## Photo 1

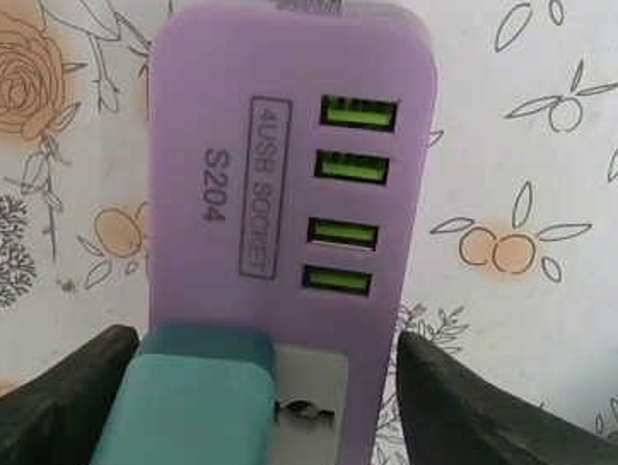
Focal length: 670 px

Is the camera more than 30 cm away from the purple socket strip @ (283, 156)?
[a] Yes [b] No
[b]
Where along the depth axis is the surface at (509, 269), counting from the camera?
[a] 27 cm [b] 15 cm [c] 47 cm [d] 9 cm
[b]
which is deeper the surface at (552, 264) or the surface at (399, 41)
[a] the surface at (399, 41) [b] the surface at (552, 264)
[b]
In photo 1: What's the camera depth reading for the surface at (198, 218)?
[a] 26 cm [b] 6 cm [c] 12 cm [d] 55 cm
[c]
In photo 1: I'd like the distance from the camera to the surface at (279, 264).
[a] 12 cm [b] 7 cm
[a]
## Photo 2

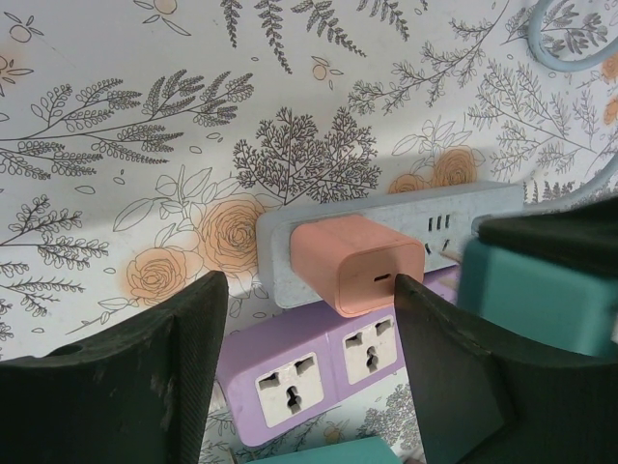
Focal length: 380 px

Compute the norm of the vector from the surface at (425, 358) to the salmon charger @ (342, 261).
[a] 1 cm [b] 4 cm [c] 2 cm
[b]
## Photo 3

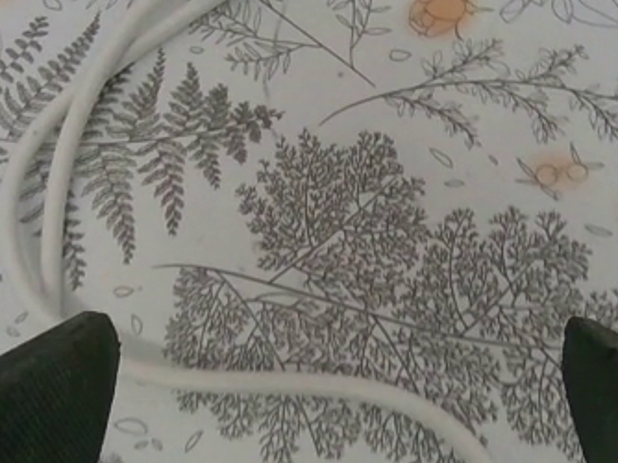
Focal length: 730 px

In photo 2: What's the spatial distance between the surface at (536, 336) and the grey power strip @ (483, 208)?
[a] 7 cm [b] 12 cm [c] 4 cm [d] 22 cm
[b]
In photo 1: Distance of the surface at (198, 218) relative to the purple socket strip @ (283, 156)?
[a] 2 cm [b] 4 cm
[a]
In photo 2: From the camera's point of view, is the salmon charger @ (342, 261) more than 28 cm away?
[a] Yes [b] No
[b]
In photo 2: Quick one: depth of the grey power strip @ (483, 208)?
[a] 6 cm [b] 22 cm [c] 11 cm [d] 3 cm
[b]
